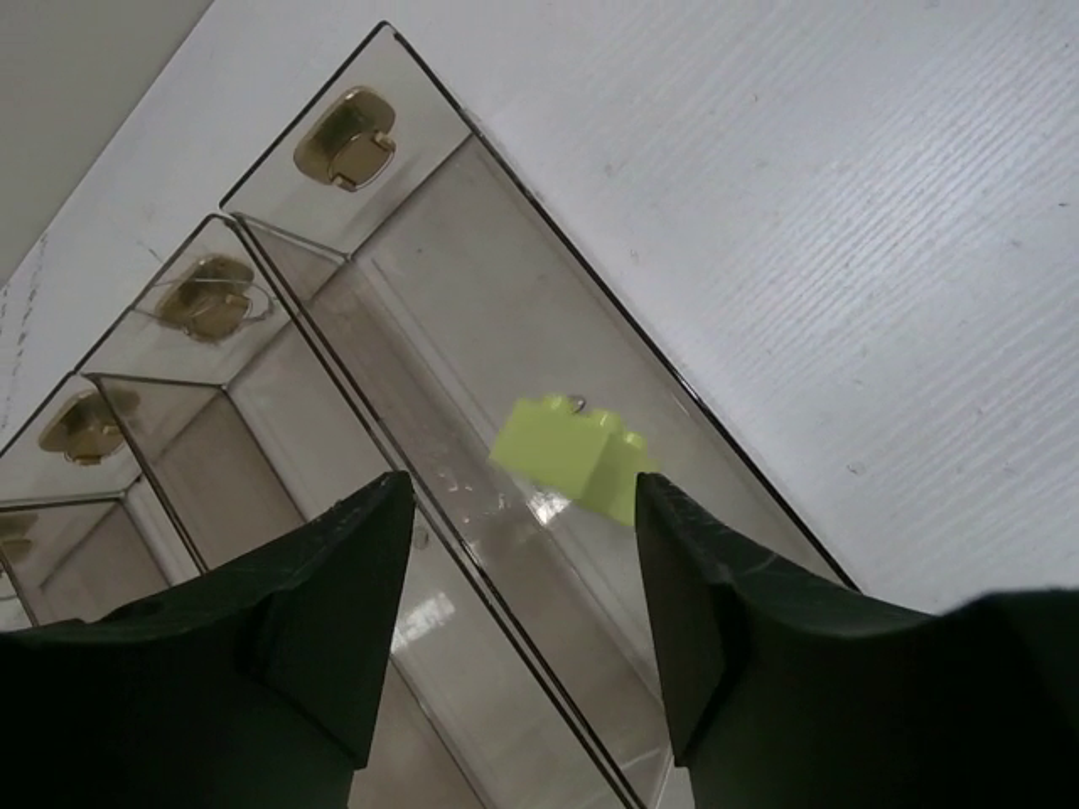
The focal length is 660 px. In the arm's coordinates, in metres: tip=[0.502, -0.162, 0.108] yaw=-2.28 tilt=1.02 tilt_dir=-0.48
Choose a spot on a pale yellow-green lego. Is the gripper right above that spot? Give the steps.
Pale yellow-green lego: pixel (582, 455)
Going straight down, the gripper lands at: (597, 481)
Offset right in the picture ≈ -0.004 m
Offset up in the picture ≈ 0.008 m
Picture right, in the arm's axes = (cos(yaw), sin(yaw)) = (cos(-2.28), sin(-2.28)) = (-0.651, -0.759)
Picture up, in the arm's axes = (-sin(yaw), cos(yaw)) = (0.759, -0.651)
Move = offset right × picture right + offset up × picture up = -0.004 × (-0.651, -0.759) + 0.008 × (0.759, -0.651) = (0.009, -0.002) m
Goal = tip + move = (0.502, -0.162) + (0.009, -0.002) = (0.511, -0.164) m
Length of the move = √(0.009² + (-0.002)²) = 0.009 m
Lined up (within 0.02 m)? 0.009 < 0.02, so yes
